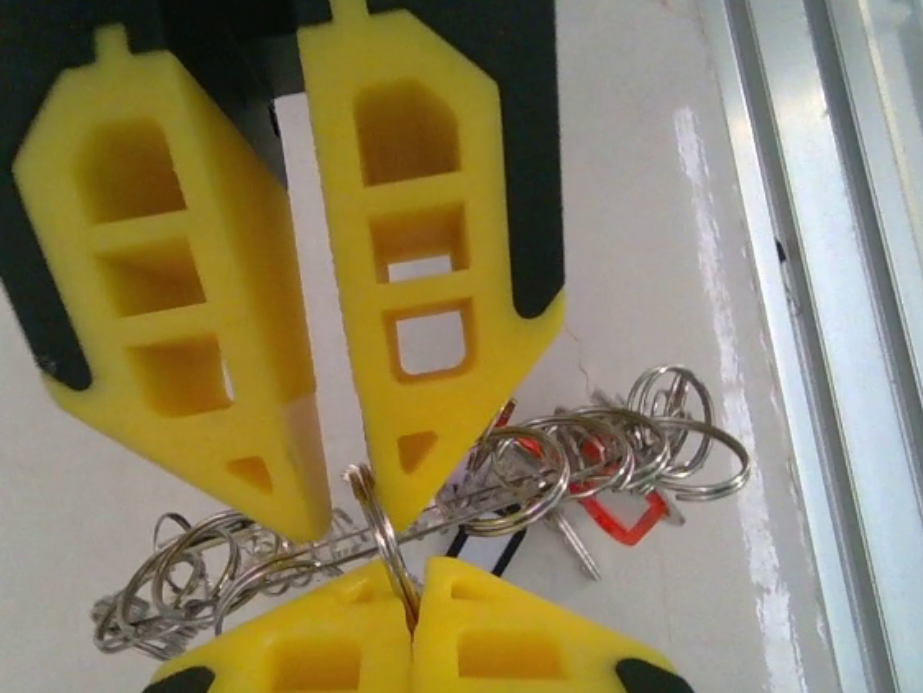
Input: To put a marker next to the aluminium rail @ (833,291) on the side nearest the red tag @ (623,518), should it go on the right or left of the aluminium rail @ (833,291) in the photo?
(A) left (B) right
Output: (A)
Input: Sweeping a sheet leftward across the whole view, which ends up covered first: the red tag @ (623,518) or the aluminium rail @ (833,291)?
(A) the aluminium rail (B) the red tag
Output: (A)
